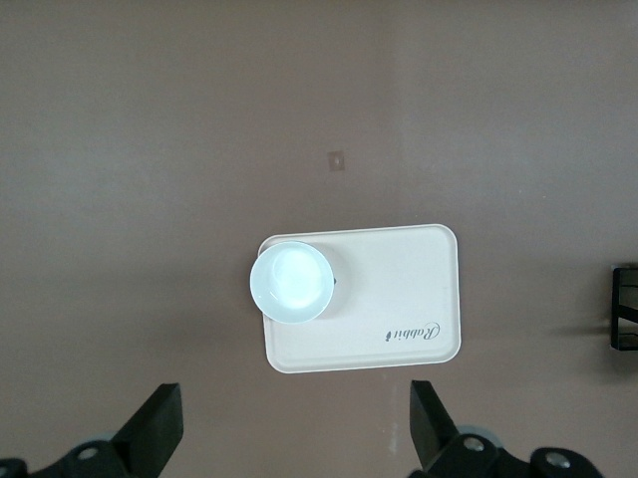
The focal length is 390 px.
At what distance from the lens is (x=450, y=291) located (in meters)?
0.603

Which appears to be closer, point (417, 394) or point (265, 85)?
point (417, 394)

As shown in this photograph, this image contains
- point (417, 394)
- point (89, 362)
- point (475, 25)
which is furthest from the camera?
point (89, 362)

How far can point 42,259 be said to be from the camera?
23.66 inches

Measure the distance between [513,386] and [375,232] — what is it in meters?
0.338

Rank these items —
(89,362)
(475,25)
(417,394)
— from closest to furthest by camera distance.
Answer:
(417,394) < (475,25) < (89,362)

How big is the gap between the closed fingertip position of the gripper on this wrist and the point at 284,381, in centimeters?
48.3

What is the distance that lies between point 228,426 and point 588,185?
2.243 feet

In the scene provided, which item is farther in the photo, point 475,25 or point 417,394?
point 475,25

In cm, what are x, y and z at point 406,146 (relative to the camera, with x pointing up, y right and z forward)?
(14.7, 12.8, 58.6)

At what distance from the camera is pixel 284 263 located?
22.97 inches

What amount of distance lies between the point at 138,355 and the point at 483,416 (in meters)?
0.567

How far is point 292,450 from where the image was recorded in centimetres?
62.6

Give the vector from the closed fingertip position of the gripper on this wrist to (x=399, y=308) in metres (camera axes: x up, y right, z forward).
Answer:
(-0.039, 0.131, 0.441)

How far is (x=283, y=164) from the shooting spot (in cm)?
58.9

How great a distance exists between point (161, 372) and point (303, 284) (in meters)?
0.273

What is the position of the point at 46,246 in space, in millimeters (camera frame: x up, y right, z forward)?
(-5, -432, 599)

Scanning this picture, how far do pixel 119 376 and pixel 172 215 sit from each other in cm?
27.6

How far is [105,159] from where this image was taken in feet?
1.929

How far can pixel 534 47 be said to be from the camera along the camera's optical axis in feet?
1.878

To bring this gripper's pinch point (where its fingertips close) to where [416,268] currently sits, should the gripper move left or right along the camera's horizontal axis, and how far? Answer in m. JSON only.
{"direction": "right", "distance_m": 0.156}

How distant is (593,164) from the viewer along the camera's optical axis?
58.8 cm

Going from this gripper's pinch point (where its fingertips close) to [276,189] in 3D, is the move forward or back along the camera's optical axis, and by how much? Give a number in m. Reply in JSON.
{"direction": "forward", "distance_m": 0.428}

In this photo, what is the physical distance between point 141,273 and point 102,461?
552mm

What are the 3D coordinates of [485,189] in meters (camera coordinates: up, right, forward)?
(0.083, 0.252, 0.592)

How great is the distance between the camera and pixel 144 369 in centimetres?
61.5

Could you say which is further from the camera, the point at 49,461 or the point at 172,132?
the point at 49,461
